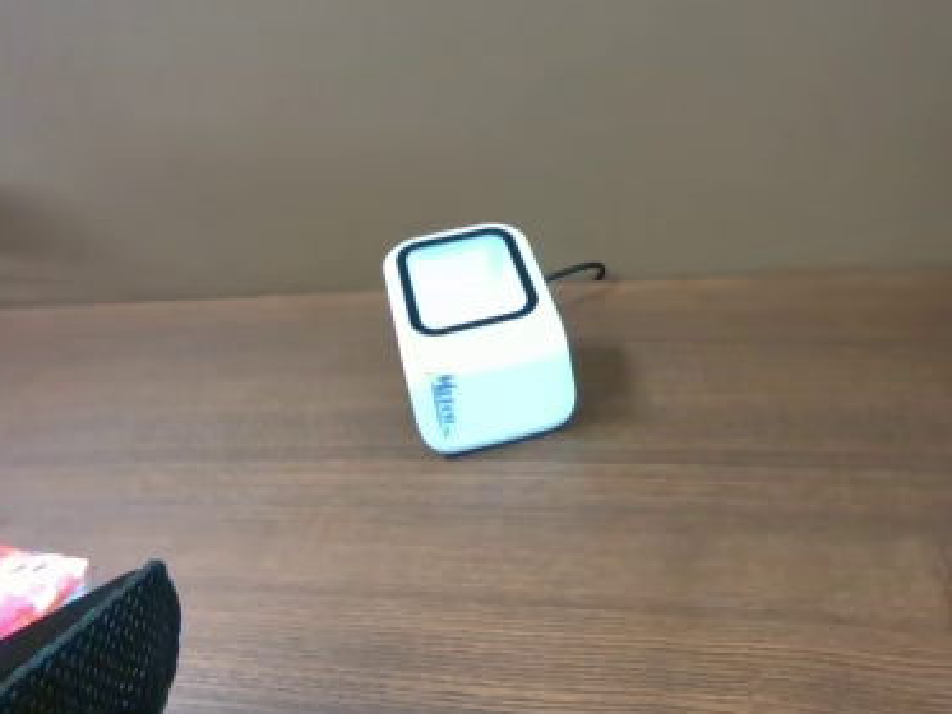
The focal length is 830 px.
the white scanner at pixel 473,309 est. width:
0.09 meters
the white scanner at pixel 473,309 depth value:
0.46 meters
